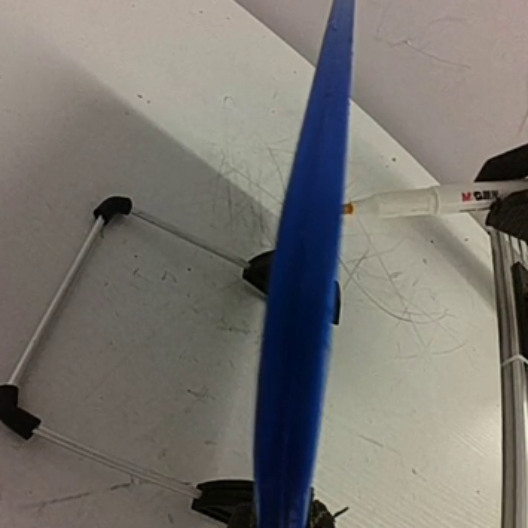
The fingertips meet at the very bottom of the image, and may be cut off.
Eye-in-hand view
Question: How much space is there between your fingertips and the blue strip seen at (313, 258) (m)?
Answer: About 0.07 m

